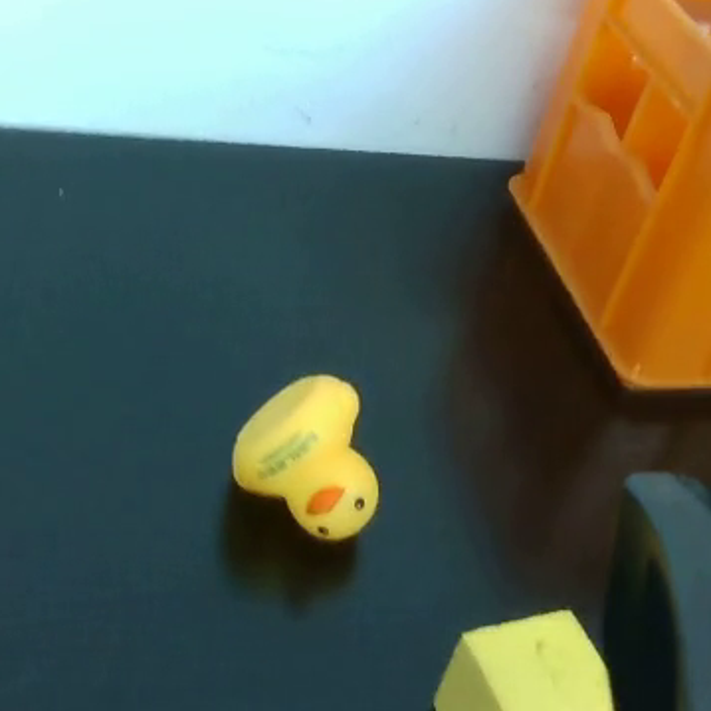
**Looking at this photo, which side of the yellow cube seen at (535, 668) holds the yellow duck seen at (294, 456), left or right?**
Left

**Exchanging the yellow cube seen at (535, 668) with the yellow duck, does the yellow duck travel toward the image's right or left side?**
Right

**In standard image coordinates, where y grows downward, which of the yellow cube seen at (535, 668) or the yellow duck has the larger y value?**
The yellow cube

